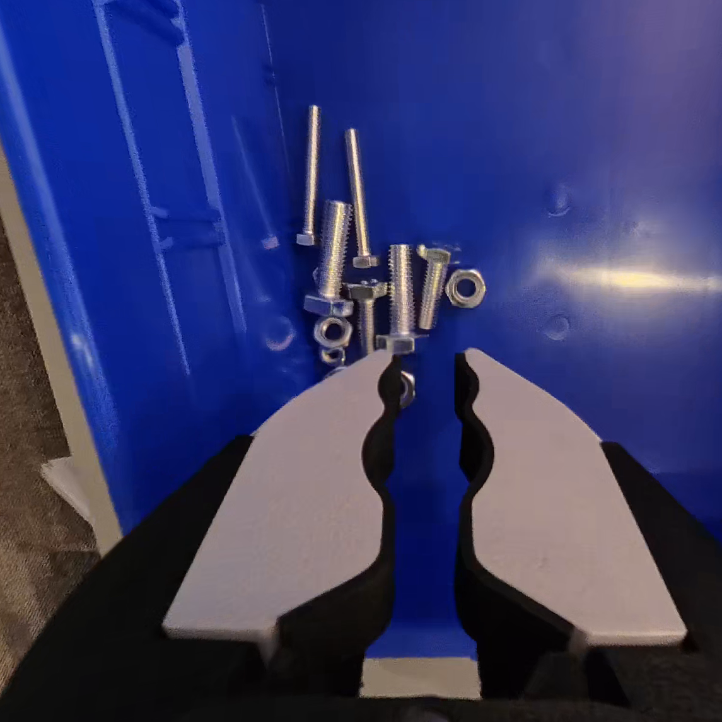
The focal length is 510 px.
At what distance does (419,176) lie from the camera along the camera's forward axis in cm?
17.7

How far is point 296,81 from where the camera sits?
0.18m

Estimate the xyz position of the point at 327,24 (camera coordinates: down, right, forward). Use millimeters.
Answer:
(-107, -8, 171)

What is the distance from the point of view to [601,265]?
0.17m

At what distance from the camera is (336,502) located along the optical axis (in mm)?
82

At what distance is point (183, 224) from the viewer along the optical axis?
0.430ft

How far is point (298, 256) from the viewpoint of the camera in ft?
0.62

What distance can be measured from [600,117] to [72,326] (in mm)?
161

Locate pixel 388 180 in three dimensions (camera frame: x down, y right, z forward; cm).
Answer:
(-6.2, 1.2, 17.9)

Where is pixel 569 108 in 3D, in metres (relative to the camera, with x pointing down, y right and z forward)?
(-0.082, 0.069, 0.162)

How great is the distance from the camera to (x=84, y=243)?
10.4 centimetres

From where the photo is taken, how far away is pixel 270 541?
0.08 meters

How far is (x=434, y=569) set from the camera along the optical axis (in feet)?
0.63
